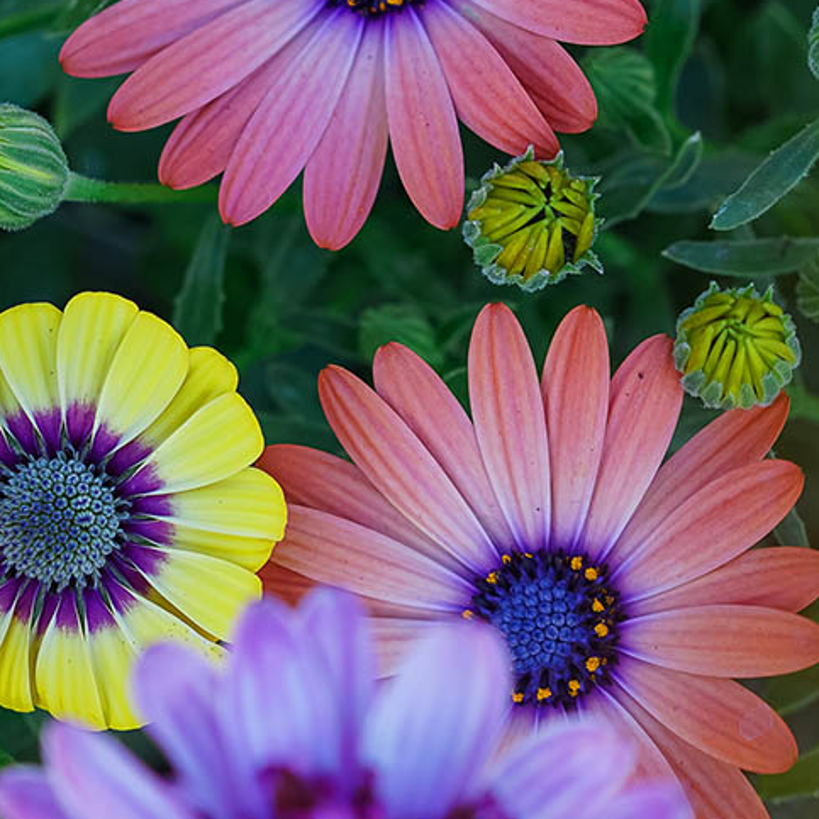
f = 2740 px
Input: So how far is the pink petal at pixel (573, 414) from the salmon pink petal at pixel (726, 640)? (Unit: inches)
Output: About 1.0 inches.
Input: Find the depth of the pink petal at pixel (573, 414). (Unit: inches)
Output: Estimated at 10.2 inches.
Input: Is the separation between the yellow daisy flower at pixel (63, 506) and the camera under 20 inches? Write 1 for yes and 0 for no.
Output: 1
Input: I'm trying to figure out how much farther back pixel (390, 463) is than pixel (173, 697). Any idea? (Unit: inches)
Output: Pixel (390, 463) sits 1.5 inches further back.
Input: Next, the distance between pixel (46, 460) and the yellow daisy flower at pixel (63, 506). (Unit: inches)
Output: Approximately 0.2 inches.
Input: What's the distance from my viewpoint to the salmon pink petal at pixel (726, 640)? (Unit: inches)
Output: Maybe 10.1 inches.
Input: Need depth of pixel (672, 558) from the camera. (Unit: inches)
Output: Pixel (672, 558) sits about 10.3 inches away.
